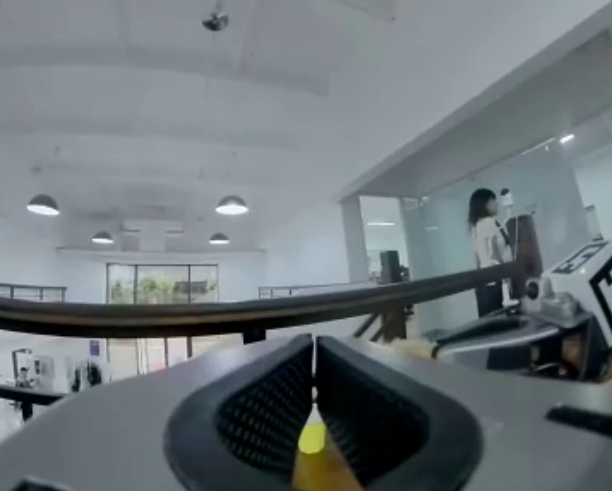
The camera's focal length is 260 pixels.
**Checking: how far is the spot at pixel (x=266, y=145) from my camera right now? Measure in m. No need to be exact.**
Around 4.6 m.

**Which is closer to the camera if you compare the spot at pixel (x=498, y=354) and the spot at pixel (x=110, y=215)?**
The spot at pixel (x=498, y=354).

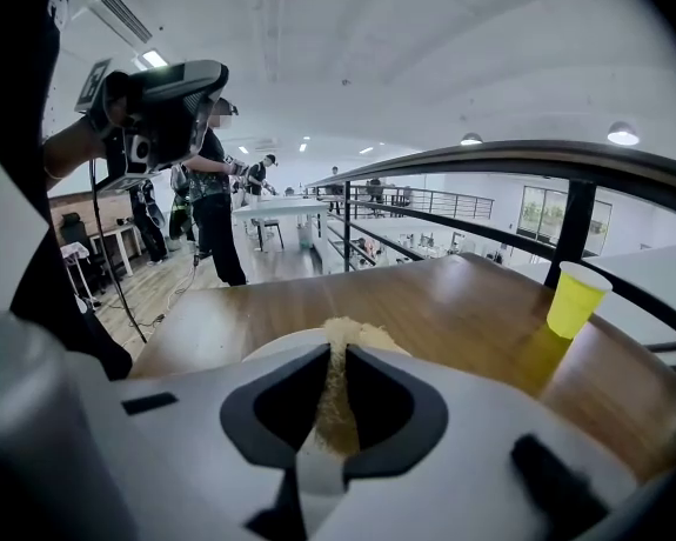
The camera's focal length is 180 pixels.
**Checking: how far is the spot at pixel (x=459, y=155) from my camera right now? Measure in m. No need to be exact.**
Around 0.4 m.

**Which is closer to the camera if you compare the spot at pixel (x=406, y=171) and the spot at pixel (x=335, y=93)?**
The spot at pixel (x=406, y=171).

